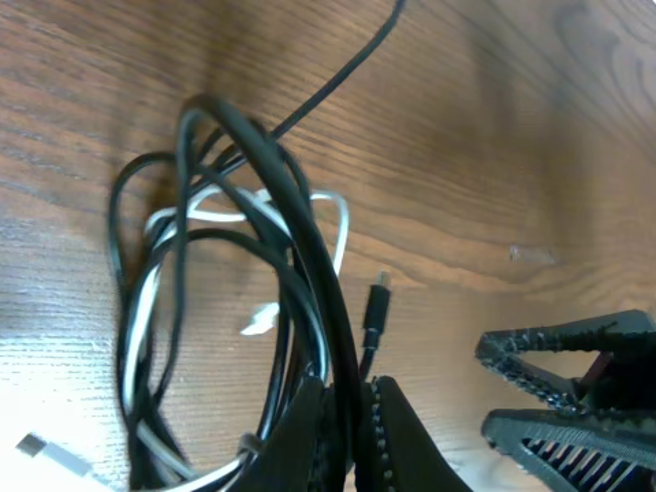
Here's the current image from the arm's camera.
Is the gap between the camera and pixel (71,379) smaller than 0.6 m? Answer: Yes
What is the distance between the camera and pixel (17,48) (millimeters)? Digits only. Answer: 199
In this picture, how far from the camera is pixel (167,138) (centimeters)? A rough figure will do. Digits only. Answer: 24
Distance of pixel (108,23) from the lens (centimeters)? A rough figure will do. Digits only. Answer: 21
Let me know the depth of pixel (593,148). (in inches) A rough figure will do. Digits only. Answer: 18
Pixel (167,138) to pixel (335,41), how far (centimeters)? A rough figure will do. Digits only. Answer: 12
